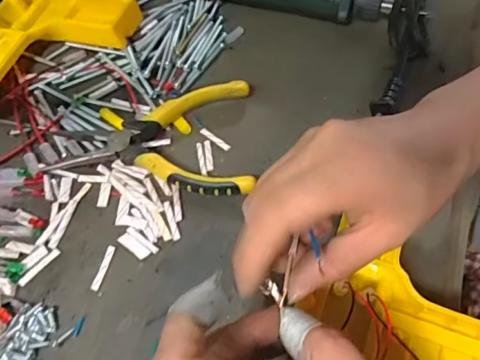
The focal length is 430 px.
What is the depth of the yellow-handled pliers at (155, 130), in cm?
31.4
